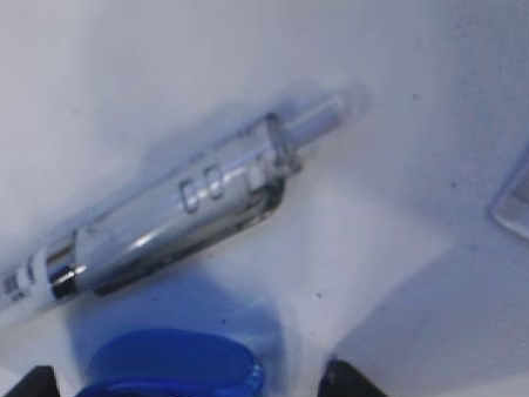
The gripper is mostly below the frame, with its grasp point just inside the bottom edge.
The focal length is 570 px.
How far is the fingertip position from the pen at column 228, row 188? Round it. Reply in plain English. Straight-line range from the fingertips to the pen at column 228, row 188: 5 cm.
